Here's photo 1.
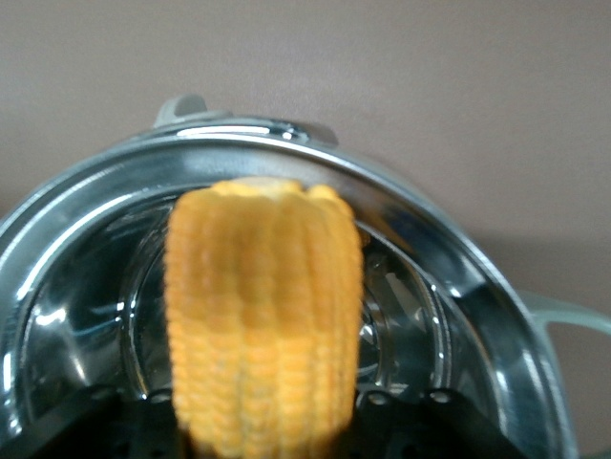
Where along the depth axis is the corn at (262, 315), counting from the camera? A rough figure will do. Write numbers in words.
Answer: ten centimetres
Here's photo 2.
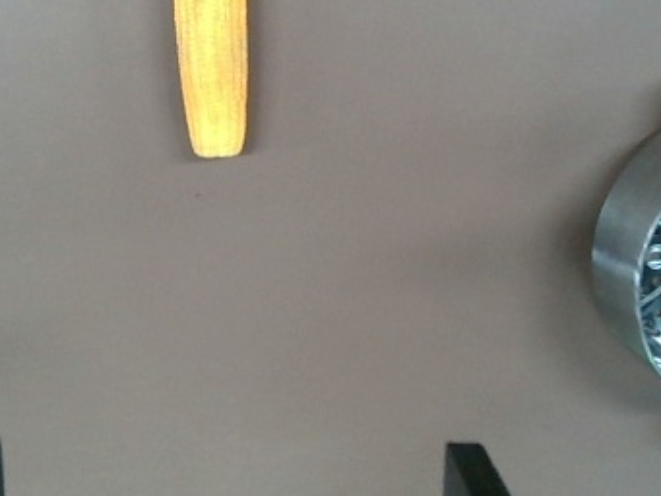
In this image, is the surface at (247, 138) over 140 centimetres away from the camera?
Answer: no
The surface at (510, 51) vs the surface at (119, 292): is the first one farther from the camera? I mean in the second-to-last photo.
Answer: yes
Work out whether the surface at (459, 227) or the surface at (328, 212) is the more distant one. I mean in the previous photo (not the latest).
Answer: the surface at (459, 227)
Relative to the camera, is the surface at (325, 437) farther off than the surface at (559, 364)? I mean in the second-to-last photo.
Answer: no
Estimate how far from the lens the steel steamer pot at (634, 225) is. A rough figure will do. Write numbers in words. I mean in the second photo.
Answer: fifty-six centimetres
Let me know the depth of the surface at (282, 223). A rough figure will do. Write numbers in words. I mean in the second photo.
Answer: fifty-nine centimetres
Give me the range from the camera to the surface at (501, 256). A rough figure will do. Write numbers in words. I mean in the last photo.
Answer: sixty-two centimetres
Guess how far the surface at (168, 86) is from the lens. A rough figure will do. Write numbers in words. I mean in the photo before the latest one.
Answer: twenty-five centimetres
